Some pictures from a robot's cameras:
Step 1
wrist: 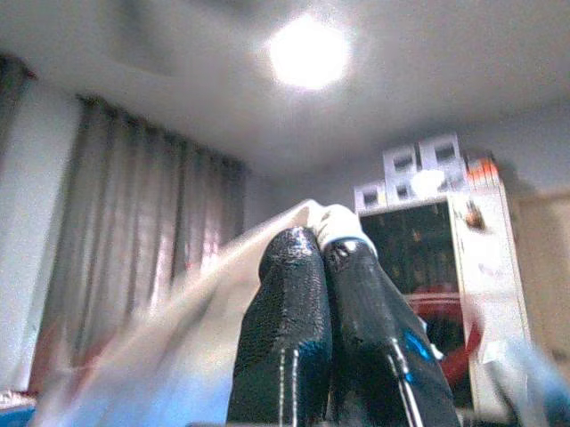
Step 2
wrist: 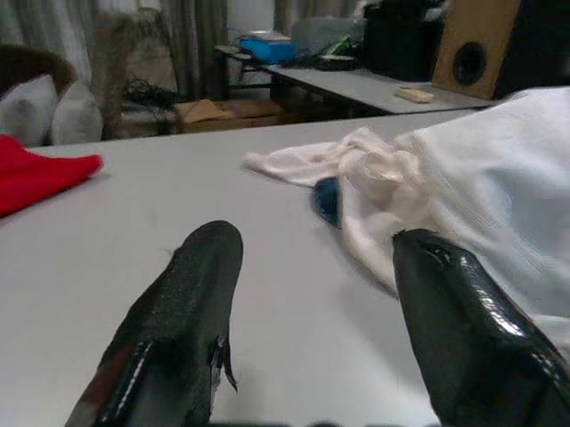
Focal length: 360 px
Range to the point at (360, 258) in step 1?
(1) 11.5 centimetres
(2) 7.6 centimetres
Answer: 2
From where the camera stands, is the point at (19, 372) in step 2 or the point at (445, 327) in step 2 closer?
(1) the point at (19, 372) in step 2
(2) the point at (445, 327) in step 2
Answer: 2
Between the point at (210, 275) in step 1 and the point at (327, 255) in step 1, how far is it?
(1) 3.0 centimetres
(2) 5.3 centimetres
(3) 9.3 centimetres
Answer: 2
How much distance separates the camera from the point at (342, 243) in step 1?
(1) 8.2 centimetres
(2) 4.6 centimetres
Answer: 1
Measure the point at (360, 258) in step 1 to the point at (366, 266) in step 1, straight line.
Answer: 0.3 centimetres
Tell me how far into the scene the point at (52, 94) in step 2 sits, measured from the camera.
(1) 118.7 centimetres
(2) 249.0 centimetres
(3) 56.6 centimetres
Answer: 1
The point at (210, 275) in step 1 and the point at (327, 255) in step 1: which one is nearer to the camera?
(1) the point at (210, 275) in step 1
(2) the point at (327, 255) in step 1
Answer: 2
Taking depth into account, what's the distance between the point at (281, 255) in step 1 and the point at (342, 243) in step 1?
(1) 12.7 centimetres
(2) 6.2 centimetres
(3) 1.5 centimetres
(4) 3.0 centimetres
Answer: 3
